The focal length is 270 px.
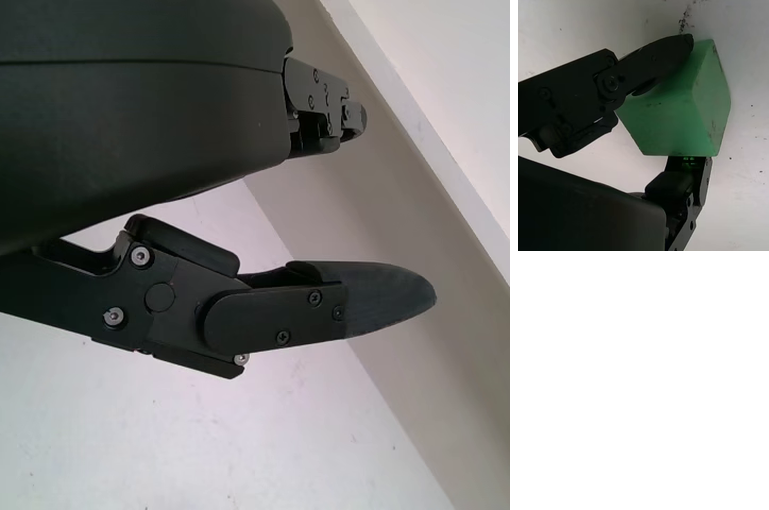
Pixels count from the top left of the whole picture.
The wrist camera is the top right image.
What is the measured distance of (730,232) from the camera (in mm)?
390

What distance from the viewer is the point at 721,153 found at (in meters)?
0.241

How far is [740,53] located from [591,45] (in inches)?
3.89

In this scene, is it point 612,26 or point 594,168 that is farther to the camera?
point 594,168

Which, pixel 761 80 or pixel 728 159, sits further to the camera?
pixel 728 159

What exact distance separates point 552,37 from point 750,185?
0.733ft

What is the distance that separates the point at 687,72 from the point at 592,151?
0.728 feet

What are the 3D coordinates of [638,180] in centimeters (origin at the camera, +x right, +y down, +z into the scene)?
(-0.6, 7.0, 34.5)

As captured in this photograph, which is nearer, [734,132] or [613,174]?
[734,132]

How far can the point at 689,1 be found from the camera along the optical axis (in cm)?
14.3

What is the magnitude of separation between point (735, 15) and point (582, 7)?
3.55 inches

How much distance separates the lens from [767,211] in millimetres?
298

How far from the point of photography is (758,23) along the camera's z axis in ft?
0.457

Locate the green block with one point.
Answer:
(679, 111)

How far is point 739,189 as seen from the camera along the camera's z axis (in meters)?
0.283

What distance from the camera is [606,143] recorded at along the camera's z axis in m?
0.298

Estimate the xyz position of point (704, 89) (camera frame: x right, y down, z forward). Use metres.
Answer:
(0.028, -0.017, 0.126)

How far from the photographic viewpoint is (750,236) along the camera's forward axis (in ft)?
1.236
